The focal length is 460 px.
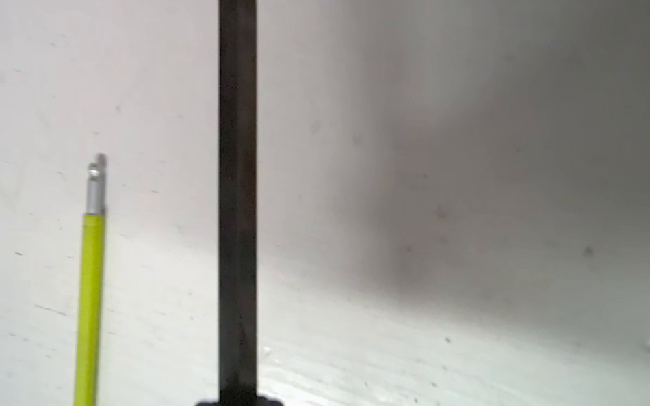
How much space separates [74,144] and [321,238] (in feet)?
0.345

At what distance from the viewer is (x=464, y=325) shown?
0.146 m

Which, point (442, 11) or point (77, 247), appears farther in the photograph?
point (77, 247)

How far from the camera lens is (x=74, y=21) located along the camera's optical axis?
0.166 metres

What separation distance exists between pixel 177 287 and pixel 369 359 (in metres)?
0.069

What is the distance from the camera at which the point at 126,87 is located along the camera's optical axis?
162 mm

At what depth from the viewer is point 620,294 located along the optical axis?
0.454 feet

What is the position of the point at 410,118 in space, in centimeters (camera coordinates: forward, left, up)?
(14.4, -2.4, 2.4)

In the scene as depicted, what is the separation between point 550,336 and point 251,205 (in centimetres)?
9.6

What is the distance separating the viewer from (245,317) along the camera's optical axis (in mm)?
87

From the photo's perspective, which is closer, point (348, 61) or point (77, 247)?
point (348, 61)

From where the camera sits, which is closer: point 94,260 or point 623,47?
point 623,47

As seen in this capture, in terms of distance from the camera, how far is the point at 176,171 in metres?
0.161

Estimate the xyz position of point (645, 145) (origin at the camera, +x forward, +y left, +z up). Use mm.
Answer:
(134, -78, 15)

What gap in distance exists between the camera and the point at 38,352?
18.1 cm

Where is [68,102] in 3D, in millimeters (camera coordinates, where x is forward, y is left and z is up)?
(169, 104, 38)

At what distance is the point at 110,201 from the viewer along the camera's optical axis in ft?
0.551

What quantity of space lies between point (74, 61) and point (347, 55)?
10.9cm

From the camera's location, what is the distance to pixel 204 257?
16.1 cm

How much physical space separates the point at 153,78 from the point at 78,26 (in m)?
0.042

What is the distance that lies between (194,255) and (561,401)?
114mm
